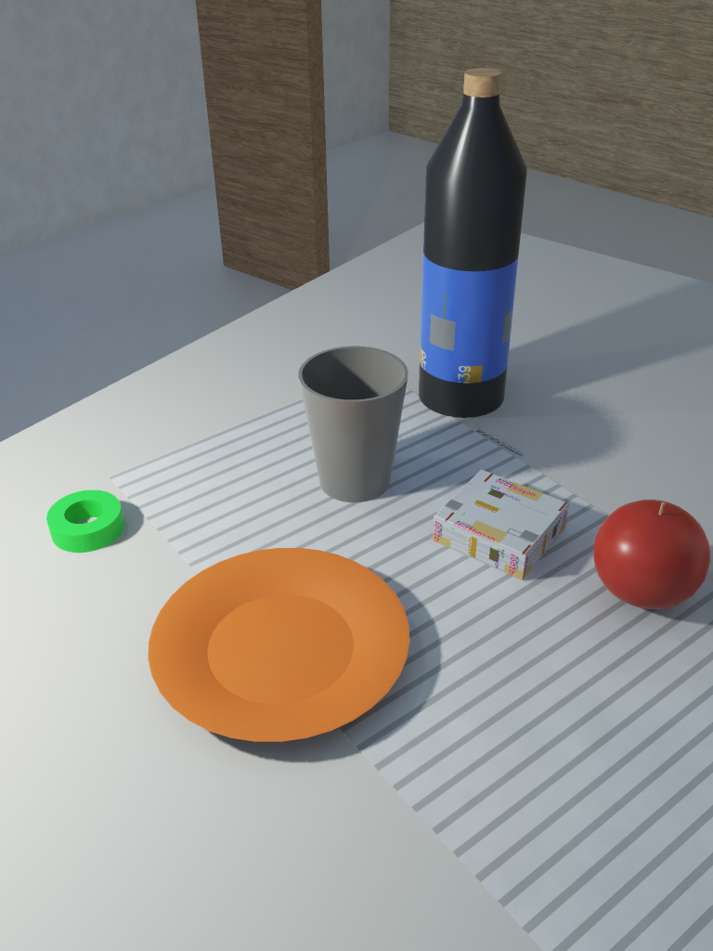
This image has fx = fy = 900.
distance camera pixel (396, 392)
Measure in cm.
~72.7 cm

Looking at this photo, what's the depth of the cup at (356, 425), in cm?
~73.0 cm

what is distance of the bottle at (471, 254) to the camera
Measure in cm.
~79.5 cm

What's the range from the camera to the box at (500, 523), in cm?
~72.3 cm

